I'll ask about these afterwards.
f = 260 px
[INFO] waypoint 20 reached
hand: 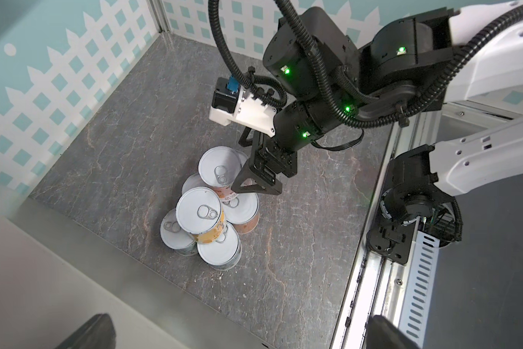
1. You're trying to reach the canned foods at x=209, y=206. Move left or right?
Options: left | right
left
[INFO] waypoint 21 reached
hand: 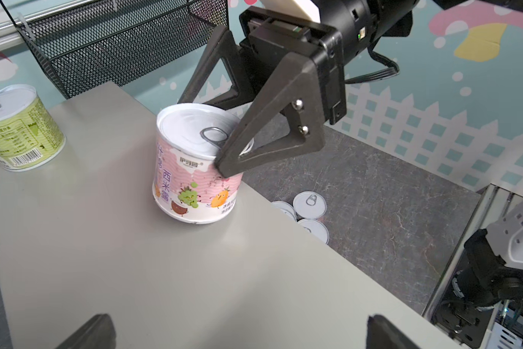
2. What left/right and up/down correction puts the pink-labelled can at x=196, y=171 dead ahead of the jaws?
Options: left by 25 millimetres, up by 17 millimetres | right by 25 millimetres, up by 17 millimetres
left by 25 millimetres, up by 17 millimetres
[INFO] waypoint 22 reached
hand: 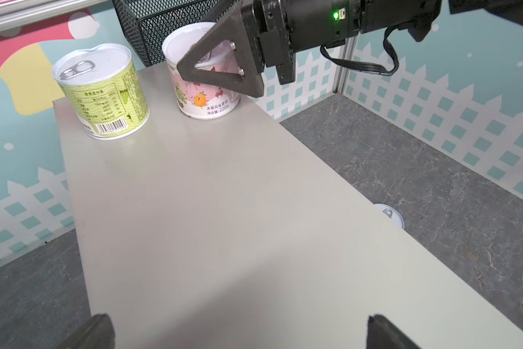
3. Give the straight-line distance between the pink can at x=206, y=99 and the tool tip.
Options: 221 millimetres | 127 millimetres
221 millimetres
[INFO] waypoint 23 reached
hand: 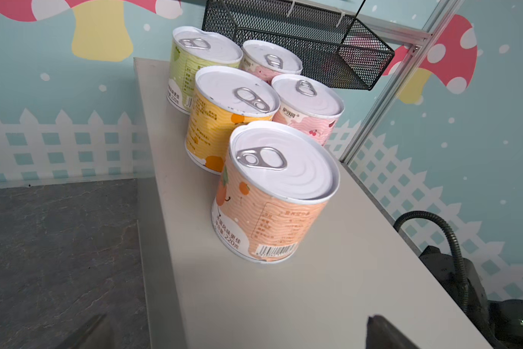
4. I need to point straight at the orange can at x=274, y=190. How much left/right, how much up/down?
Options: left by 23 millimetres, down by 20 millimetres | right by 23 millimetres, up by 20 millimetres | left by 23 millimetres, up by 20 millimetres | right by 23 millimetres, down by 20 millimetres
right by 23 millimetres, up by 20 millimetres
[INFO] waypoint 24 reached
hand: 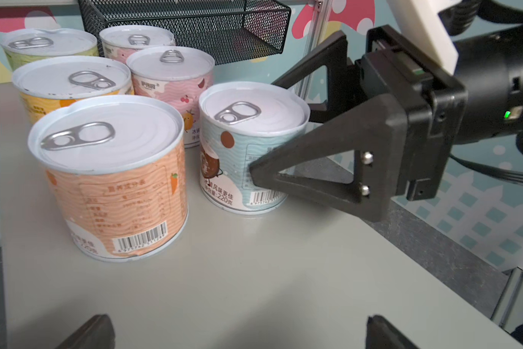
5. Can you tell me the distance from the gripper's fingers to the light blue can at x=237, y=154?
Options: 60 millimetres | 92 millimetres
92 millimetres
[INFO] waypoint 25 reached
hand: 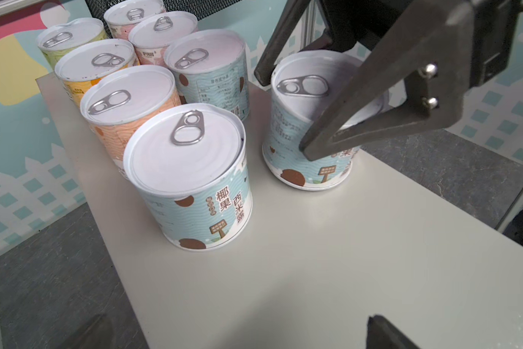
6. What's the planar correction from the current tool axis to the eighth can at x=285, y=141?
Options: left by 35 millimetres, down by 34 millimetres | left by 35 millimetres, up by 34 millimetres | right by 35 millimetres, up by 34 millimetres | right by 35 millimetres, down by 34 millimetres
right by 35 millimetres, up by 34 millimetres
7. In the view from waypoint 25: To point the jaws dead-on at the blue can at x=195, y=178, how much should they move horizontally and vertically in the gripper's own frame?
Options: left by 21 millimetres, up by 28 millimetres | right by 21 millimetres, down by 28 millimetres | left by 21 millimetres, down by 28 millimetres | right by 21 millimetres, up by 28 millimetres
left by 21 millimetres, up by 28 millimetres
